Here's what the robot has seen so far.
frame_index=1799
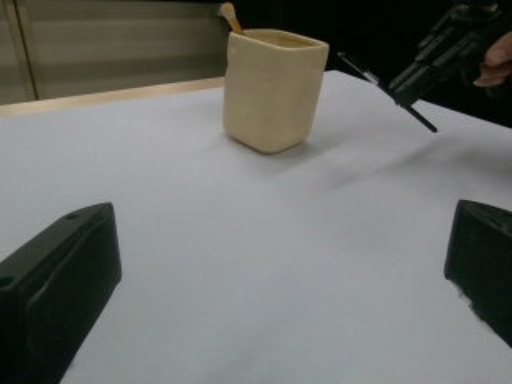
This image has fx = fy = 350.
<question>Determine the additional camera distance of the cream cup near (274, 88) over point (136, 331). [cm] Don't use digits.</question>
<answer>fifteen centimetres</answer>
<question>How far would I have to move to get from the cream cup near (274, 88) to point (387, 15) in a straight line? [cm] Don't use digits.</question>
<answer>ninety-eight centimetres</answer>
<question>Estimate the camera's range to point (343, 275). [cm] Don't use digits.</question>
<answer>twenty-four centimetres</answer>
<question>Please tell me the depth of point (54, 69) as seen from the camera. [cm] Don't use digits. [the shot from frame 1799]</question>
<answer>one hundred thirty-six centimetres</answer>
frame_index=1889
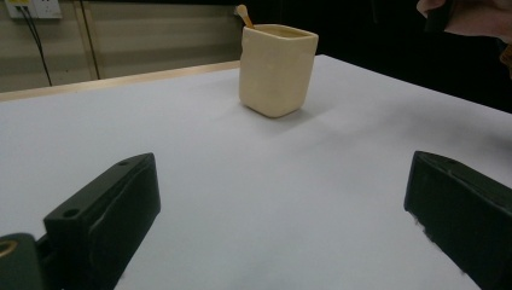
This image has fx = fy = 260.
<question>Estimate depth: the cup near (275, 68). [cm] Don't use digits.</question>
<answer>thirty-three centimetres</answer>
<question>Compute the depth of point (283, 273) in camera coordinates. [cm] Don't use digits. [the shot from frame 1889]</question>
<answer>eighteen centimetres</answer>
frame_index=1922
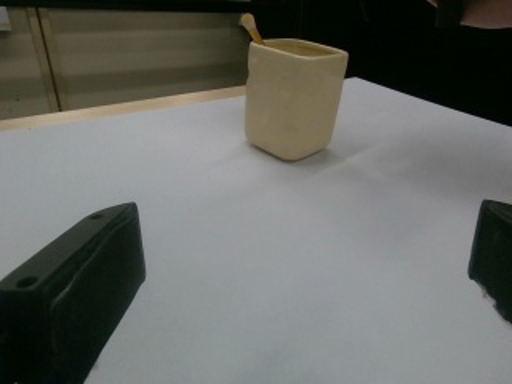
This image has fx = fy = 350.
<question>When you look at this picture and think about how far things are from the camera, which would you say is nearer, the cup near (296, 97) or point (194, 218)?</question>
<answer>point (194, 218)</answer>
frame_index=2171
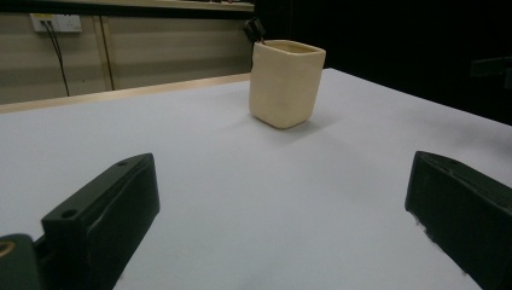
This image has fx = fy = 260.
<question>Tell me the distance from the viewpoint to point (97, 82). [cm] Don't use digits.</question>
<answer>one hundred thirty-seven centimetres</answer>
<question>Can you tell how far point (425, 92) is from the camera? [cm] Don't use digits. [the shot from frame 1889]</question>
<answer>fifty-five centimetres</answer>
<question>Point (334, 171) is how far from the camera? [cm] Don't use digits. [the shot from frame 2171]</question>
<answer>thirty-one centimetres</answer>
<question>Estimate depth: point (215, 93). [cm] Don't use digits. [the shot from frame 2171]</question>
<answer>forty-nine centimetres</answer>
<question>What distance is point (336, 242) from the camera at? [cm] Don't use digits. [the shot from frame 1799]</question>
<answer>twenty-seven centimetres</answer>
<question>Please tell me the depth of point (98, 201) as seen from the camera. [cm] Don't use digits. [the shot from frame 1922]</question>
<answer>twenty-nine centimetres</answer>
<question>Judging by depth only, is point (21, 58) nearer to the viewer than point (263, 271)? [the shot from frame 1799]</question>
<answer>nope</answer>
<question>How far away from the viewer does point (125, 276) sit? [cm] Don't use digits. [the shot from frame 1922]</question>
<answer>eight centimetres</answer>
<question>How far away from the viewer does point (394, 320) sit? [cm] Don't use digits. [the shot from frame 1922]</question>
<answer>twenty-one centimetres</answer>
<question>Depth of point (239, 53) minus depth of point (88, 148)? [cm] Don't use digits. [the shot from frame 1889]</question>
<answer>one hundred seventy-three centimetres</answer>
